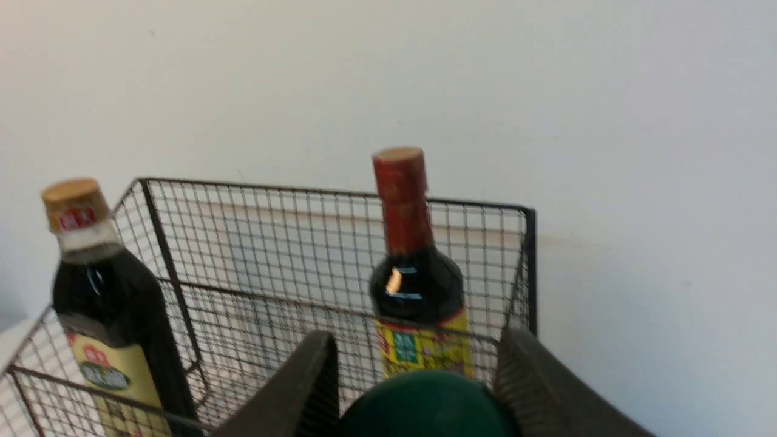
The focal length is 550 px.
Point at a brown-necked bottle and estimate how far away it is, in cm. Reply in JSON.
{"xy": [416, 286], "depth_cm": 33.4}
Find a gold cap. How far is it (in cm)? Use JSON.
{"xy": [74, 199], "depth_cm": 33.2}
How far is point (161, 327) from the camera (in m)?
0.379
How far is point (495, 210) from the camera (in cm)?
41.8
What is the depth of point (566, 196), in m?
0.393
